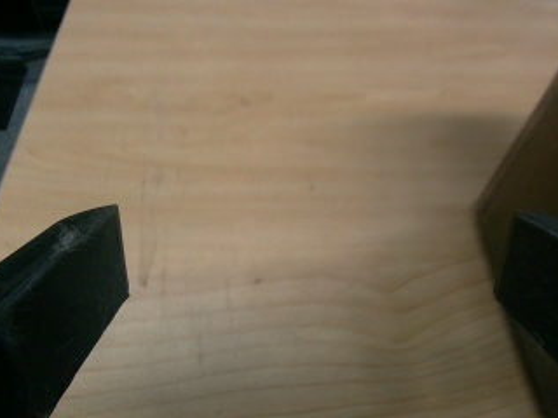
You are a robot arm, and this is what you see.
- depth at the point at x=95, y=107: 25.4 cm
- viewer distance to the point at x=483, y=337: 18.5 cm
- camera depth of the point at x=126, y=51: 29.5 cm
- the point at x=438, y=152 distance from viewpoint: 26.3 cm
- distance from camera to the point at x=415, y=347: 17.9 cm
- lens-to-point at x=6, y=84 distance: 113.9 cm
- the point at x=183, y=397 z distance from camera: 15.5 cm
